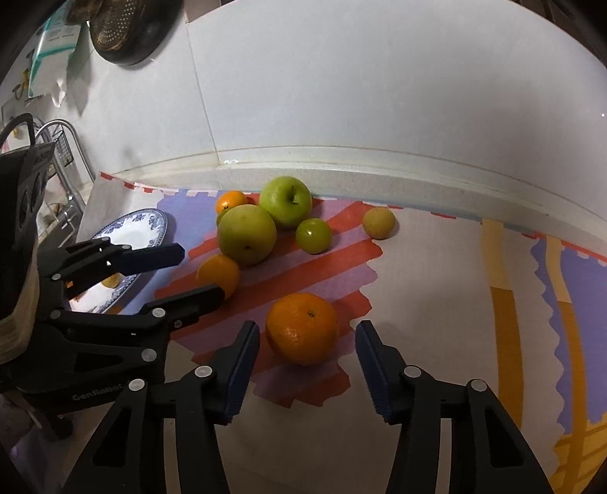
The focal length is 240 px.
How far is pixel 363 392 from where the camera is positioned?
0.112 metres

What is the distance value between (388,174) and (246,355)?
19.4 cm

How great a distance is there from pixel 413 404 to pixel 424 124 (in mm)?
209

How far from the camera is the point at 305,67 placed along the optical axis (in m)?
0.175

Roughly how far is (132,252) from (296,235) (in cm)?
13.2

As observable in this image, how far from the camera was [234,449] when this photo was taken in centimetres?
9.2

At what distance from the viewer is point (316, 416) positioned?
0.344 feet

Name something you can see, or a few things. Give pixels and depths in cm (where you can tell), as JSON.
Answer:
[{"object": "dimpled larger orange", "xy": [302, 328], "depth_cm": 11.4}, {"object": "blue-and-white patterned plate", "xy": [150, 224], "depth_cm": 27.4}, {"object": "small tan fruit", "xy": [110, 281]}]

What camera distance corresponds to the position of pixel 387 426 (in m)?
0.094

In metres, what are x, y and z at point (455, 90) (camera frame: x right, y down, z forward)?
(0.126, -0.134, 0.137)

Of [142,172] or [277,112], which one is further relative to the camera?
[142,172]

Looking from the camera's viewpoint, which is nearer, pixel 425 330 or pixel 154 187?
pixel 425 330

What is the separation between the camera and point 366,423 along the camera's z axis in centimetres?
9.8

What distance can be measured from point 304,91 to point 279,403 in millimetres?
250

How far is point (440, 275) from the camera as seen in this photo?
0.163 meters

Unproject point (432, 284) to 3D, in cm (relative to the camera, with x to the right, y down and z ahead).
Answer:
(9.6, 2.7, 15.8)

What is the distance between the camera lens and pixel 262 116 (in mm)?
226

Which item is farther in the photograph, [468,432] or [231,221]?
[231,221]
